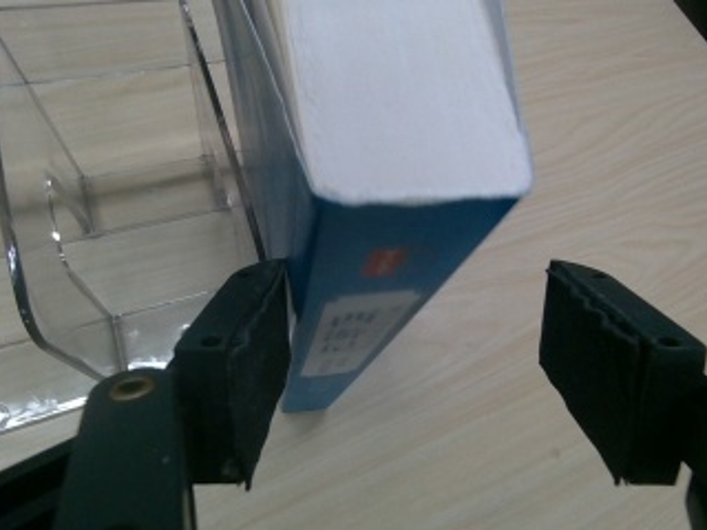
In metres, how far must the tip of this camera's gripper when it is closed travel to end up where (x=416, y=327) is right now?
0.206

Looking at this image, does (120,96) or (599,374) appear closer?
(599,374)

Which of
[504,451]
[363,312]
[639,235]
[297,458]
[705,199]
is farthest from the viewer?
[705,199]

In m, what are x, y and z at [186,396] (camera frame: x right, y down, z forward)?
(-0.024, 0.019, 0.071)

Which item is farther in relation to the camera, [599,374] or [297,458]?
[297,458]

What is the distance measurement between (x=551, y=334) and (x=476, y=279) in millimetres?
244

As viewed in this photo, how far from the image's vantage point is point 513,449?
0.964 ft

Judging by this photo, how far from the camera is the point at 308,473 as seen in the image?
268mm

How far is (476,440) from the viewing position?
292mm

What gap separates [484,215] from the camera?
70 millimetres

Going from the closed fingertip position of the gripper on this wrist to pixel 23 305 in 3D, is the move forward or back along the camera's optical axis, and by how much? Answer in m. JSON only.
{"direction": "forward", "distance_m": 0.046}

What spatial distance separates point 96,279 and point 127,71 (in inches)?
4.75

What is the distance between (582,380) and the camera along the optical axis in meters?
0.086

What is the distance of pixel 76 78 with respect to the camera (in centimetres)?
24.2

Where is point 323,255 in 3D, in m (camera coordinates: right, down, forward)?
(-0.005, -0.002, 0.077)

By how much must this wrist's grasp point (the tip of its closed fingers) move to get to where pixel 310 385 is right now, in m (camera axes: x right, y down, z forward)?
(-0.030, 0.040, 0.078)

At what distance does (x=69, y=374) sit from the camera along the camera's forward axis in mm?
265

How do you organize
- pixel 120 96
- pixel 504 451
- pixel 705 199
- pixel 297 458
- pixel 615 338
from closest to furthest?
pixel 615 338
pixel 297 458
pixel 504 451
pixel 120 96
pixel 705 199

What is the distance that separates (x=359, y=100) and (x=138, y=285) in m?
0.262

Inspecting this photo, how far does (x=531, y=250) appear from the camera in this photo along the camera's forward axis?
0.355 meters

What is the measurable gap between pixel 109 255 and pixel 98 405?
260 millimetres

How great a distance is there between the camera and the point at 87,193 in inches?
12.14

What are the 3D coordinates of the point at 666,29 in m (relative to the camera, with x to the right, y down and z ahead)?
(0.335, -0.252, 0.499)

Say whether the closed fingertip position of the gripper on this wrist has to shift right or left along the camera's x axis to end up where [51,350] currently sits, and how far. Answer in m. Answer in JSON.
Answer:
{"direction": "left", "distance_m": 0.119}

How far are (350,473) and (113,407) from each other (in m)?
0.233

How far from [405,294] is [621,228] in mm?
351

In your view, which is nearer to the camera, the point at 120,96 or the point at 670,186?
the point at 120,96
